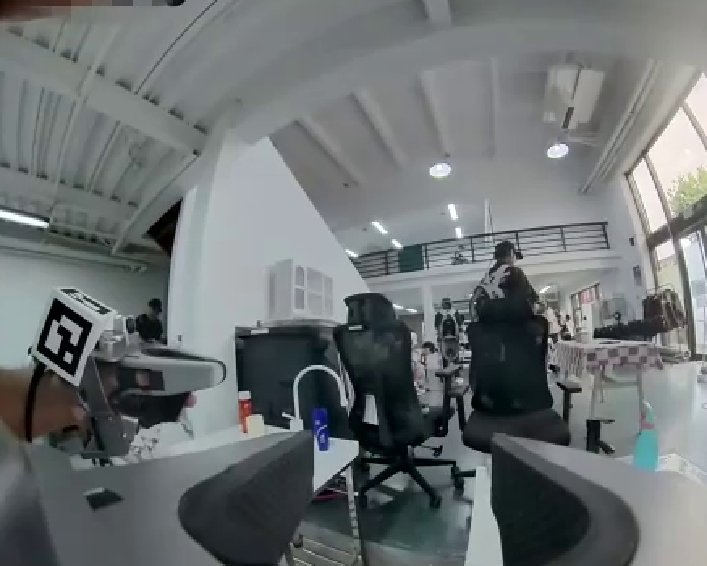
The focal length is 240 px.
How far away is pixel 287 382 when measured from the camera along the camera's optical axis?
129.3cm

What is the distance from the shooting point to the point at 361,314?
1.203 metres

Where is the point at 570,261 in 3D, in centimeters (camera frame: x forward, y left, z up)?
(476.6, -540.8, 73.3)

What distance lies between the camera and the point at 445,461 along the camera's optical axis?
121.1cm

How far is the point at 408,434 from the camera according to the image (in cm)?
103.5

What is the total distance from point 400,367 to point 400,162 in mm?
7001

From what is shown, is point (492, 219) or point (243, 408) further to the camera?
point (492, 219)

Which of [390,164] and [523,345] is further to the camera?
[390,164]

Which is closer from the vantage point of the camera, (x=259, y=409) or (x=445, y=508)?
(x=445, y=508)

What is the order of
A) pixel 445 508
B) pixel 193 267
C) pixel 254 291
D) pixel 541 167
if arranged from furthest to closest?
pixel 541 167
pixel 254 291
pixel 193 267
pixel 445 508

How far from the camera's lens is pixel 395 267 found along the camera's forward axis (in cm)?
711.1

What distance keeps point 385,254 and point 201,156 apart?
19.094ft

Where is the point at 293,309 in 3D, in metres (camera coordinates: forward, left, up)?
(2.816, 0.692, -0.298)

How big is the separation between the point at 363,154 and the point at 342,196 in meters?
1.448

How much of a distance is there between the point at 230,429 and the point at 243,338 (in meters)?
0.544

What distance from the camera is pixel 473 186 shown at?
6.348 meters

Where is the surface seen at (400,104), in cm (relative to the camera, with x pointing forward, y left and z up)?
(521.0, -95.8, 430.1)

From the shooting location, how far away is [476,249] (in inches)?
242.59

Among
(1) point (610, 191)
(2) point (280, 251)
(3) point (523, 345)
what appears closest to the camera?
(3) point (523, 345)

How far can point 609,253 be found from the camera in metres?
4.156

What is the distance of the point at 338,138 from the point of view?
6427 mm

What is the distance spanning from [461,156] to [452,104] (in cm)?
186.8

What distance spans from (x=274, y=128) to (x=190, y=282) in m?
1.148
